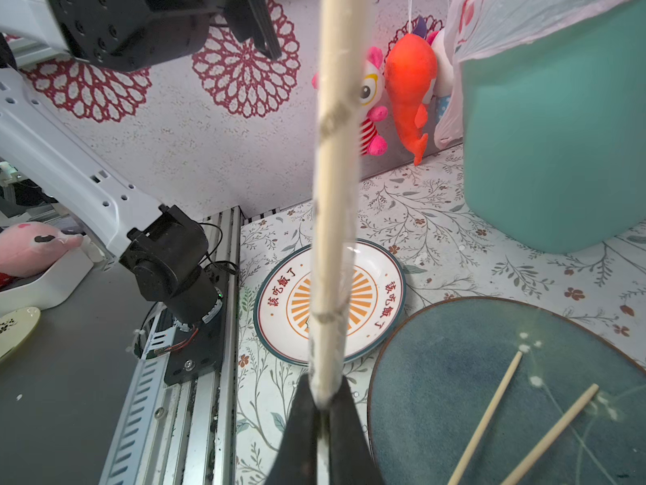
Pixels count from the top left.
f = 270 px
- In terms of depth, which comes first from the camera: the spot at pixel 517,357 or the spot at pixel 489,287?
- The spot at pixel 517,357.
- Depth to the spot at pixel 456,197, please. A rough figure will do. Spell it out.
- Forty-eight centimetres.
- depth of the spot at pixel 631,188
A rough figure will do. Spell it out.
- Twenty-eight centimetres.
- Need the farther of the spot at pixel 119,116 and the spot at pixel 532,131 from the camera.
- The spot at pixel 119,116.
